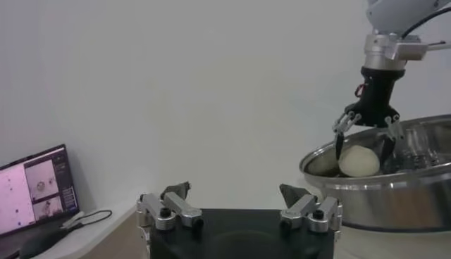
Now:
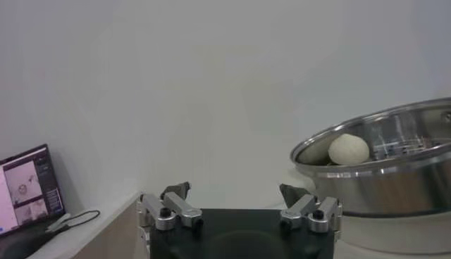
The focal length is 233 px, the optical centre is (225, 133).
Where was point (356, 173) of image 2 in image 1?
[365, 186]
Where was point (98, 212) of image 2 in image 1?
[110, 212]
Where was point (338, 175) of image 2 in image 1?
[347, 187]
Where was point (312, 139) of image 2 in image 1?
[322, 150]
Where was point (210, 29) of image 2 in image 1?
[224, 38]
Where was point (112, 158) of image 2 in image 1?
[125, 159]
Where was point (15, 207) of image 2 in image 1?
[33, 203]
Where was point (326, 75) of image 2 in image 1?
[338, 86]
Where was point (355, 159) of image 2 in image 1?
[365, 172]
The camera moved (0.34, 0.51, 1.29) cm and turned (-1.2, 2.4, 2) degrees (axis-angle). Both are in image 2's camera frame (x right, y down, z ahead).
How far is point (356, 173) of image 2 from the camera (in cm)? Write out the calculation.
In image 1: (365, 186)
Lens distortion: small
Without the rotation = (365, 186) rotated by (1.2, -2.4, -2) degrees = (353, 175)
Parallax in x = 353 - 356 = -3 px, too small to triangulate
Estimated depth ~ 29.2 cm
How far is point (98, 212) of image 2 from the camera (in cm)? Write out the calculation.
In image 1: (110, 212)
Lens distortion: small
Without the rotation = (110, 212) rotated by (1.2, -2.4, -2) degrees = (101, 212)
Parallax in x = 101 - 98 = 3 px, too small to triangulate
Estimated depth ~ 65.6 cm
